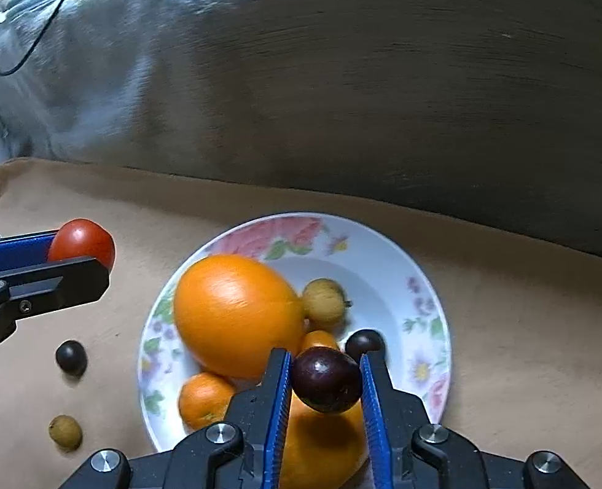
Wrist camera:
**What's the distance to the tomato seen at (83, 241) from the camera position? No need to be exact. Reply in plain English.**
The tomato seen at (83, 241) is at a depth of 14 cm.

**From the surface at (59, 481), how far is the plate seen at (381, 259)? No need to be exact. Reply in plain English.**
The segment joining the surface at (59, 481) and the plate seen at (381, 259) has a length of 29 cm.

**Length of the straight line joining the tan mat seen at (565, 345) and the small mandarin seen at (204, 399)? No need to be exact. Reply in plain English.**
The distance of the tan mat seen at (565, 345) from the small mandarin seen at (204, 399) is about 21 cm.

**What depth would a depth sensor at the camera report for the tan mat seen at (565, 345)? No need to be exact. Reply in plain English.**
The distance from the camera to the tan mat seen at (565, 345) is 18 cm.

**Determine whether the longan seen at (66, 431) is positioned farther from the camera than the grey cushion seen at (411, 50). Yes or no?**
yes

